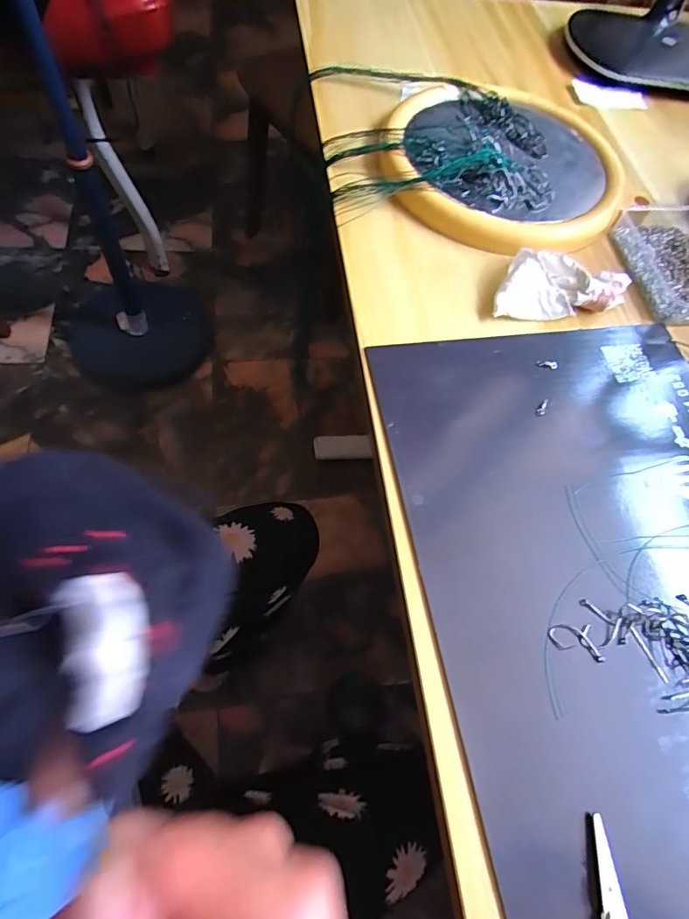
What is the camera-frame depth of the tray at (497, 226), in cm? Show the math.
Opposite edges: (378, 158), (624, 194)
Actual span across the view ≈ 18.5 cm
Span in pixels = √((624 - 378)² + (194 - 158)²) = 249 px
Focal length ≈ 490 px
Distance = focal length · actual span / span in pixels = 490 · 18.5 / 249 = 36.4 cm
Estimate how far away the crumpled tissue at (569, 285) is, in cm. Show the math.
Opposite edges: (501, 283), (625, 295)
Actual span across the view ≈ 7.9 cm
Span in pixels = √((625 - 501)² + (295 - 283)²) = 125 px
Distance = focal length · actual span / span in pixels = 490 · 7.9 / 125 = 31.0 cm
